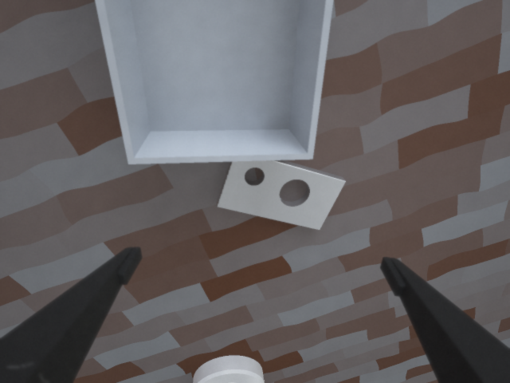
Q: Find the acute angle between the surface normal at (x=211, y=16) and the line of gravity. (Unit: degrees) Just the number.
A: 0
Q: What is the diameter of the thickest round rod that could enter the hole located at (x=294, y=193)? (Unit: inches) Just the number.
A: 1
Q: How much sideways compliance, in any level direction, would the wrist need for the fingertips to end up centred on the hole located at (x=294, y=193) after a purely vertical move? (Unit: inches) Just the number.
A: 3
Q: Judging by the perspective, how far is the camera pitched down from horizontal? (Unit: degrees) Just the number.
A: 60
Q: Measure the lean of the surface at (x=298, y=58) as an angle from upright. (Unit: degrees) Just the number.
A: 1
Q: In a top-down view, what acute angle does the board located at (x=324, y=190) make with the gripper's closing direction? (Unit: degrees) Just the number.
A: 18
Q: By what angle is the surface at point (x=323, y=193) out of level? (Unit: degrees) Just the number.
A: 0
